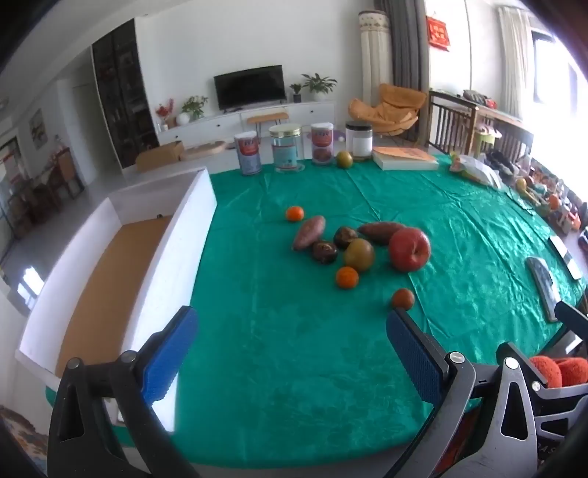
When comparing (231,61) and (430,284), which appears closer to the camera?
(430,284)

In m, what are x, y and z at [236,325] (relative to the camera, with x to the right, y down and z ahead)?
(-0.074, 0.111, 0.287)

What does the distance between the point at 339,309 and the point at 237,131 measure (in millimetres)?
2830

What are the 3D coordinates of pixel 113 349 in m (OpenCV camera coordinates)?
(-0.277, 0.166, 0.244)

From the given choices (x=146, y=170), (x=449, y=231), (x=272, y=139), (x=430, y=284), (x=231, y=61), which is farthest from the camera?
(x=146, y=170)

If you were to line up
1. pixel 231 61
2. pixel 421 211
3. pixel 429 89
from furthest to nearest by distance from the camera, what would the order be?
pixel 231 61 → pixel 429 89 → pixel 421 211

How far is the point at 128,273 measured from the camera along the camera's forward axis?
1.204 feet

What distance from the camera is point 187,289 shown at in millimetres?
316

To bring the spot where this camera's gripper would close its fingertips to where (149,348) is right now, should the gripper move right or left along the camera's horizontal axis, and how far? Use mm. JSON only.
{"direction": "left", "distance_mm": 55}

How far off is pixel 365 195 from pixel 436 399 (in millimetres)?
488

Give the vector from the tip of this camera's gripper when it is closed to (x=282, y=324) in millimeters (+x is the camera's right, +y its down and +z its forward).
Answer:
(-12, 71, 153)

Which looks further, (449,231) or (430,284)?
(449,231)

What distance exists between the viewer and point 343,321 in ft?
0.91

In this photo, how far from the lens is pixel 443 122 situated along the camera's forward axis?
5.621ft

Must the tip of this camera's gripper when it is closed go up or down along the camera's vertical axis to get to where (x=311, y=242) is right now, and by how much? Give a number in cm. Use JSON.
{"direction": "up", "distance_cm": 3.6}

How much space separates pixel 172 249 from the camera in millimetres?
282

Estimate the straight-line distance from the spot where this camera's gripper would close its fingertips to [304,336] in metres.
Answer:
0.16

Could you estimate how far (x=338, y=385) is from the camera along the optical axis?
215 millimetres

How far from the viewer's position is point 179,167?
2301 millimetres

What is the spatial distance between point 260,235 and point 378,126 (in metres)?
1.87

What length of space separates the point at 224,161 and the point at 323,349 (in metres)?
2.30

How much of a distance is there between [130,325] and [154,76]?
3.27 metres

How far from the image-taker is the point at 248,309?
30.4cm

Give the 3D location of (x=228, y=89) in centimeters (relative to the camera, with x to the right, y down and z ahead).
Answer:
(-78.6, -193.6, 231.2)

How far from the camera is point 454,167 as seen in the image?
54.8cm

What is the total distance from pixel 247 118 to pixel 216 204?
2.48 m

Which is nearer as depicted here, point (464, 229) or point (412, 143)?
point (464, 229)
